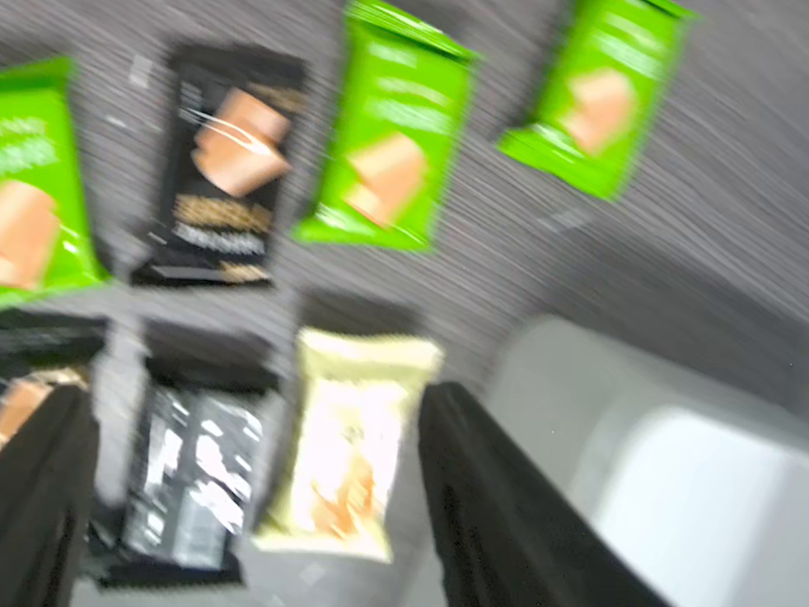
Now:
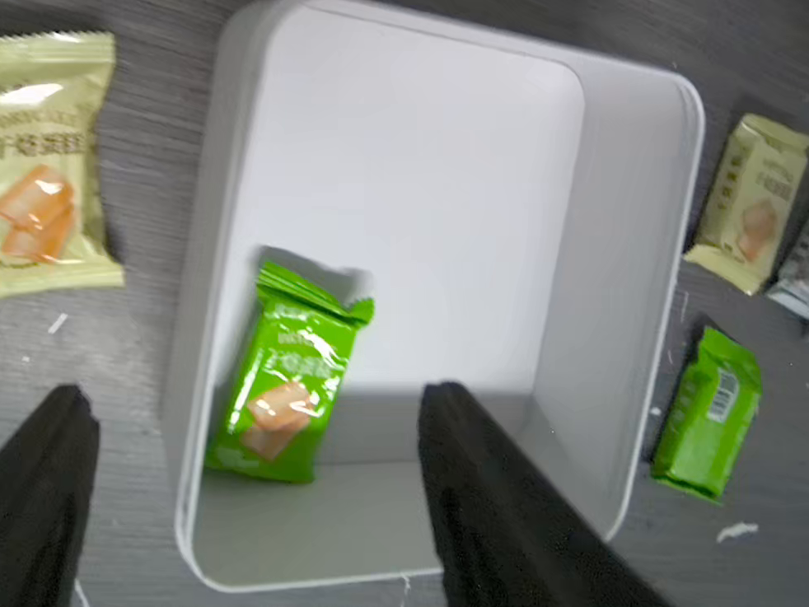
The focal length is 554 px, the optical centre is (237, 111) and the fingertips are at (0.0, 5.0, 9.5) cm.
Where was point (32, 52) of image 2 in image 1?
[373, 352]
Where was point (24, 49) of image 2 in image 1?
[368, 348]
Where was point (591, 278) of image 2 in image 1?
out of view
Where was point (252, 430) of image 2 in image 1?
out of view
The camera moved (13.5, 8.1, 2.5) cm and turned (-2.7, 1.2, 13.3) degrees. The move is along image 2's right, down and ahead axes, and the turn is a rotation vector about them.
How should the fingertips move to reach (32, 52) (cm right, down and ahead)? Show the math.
Same point in image 1: (373, 352)
Lens distortion: small
Corrected for the turn = (373, 352) rotated by (2.7, -1.2, -13.3) degrees = (406, 285)
Disparity in x = 406 - 32 = 374 px
Pixels from centre = 406 - 237 = 169 px
Depth = (focal length · move right - pixels from centre · move ahead) / disparity = (554 · 13.5 - 169 · 2.5) / 374 = (7479 - 422.5) / 374 = 7056.5 / 374 = 18.9 cm
Right of the camera = (x - centre x) · depth / focal length = (32 - 237) · 18.9 / 554 = -7.0 cm
Down from the camera = (y - centre y) · depth / focal length = (52 - 111) · 18.9 / 554 = -2.0 cm
Offset = (right, down, depth) - fingertips = (-7.0, -2.0, 18.9) - (0.0, 5.0, 9.5) = (-7.0, -7.0, 9.4) cm
Between the fingers? no
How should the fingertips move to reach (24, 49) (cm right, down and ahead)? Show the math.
Same point in image 1: (368, 348)
Lens distortion: small
Corrected for the turn = (368, 348) rotated by (2.7, -1.2, -13.3) degrees = (401, 283)
Disparity in x = 401 - 24 = 377 px
Pixels from centre = 401 - 237 = 164 px
Depth = (focal length · move right - pixels from centre · move ahead) / disparity = (554 · 13.5 - 164 · 2.5) / 377 = (7479 - 410) / 377 = 7069 / 377 = 18.8 cm
Right of the camera = (x - centre x) · depth / focal length = (24 - 237) · 18.8 / 554 = -7.2 cm
Down from the camera = (y - centre y) · depth / focal length = (49 - 111) · 18.8 / 554 = -2.1 cm
Offset = (right, down, depth) - fingertips = (-7.2, -2.1, 18.8) - (0.0, 5.0, 9.5) = (-7.2, -7.1, 9.3) cm
Between the fingers? no
